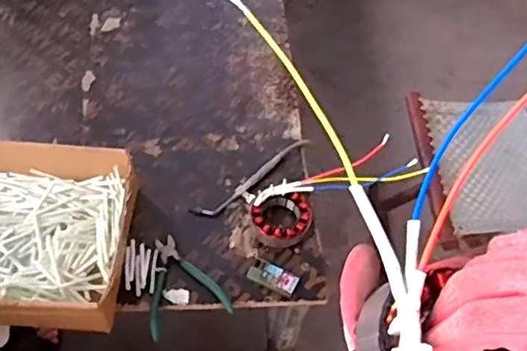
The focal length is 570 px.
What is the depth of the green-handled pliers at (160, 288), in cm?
79.5
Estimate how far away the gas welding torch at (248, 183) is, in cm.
89.3
